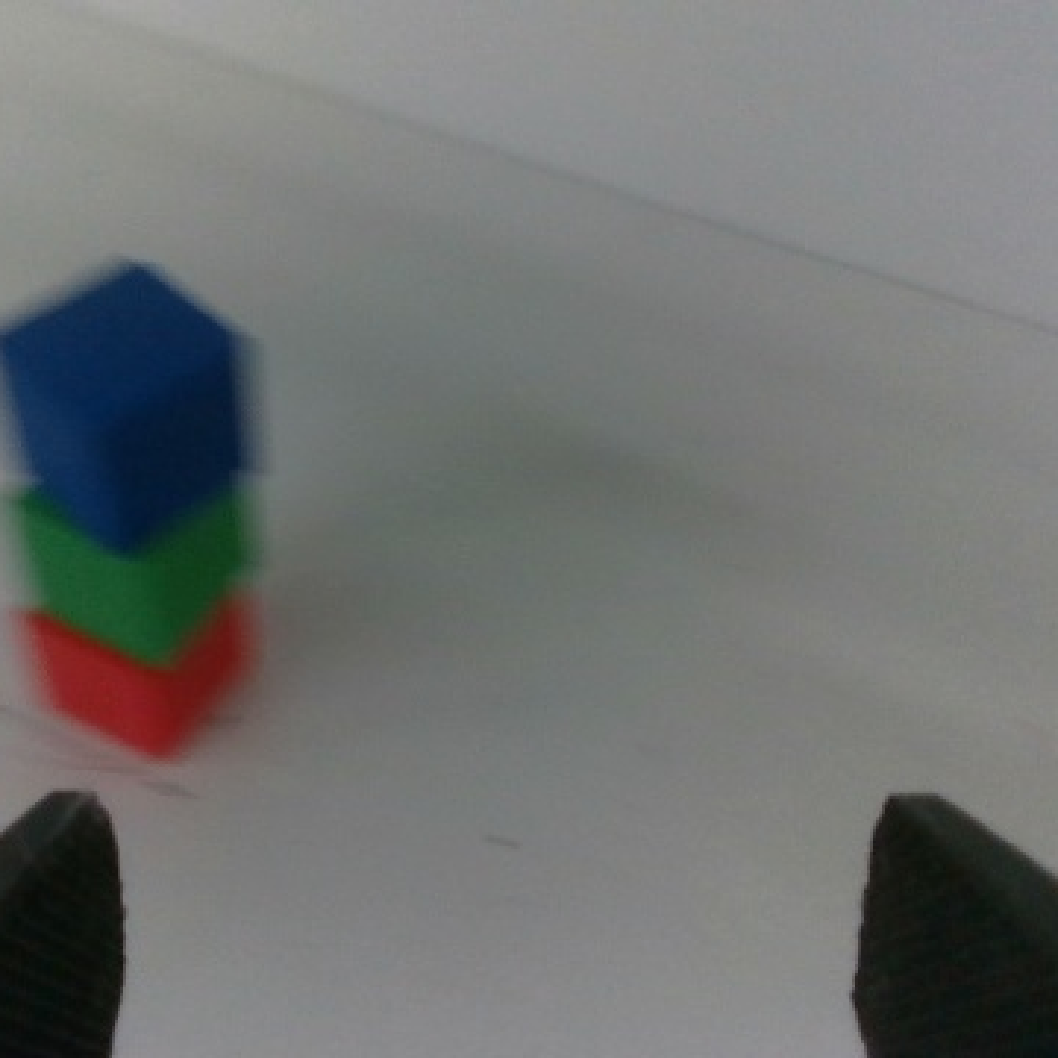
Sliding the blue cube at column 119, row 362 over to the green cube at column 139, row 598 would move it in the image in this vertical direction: down.
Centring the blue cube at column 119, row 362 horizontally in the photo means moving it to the right.
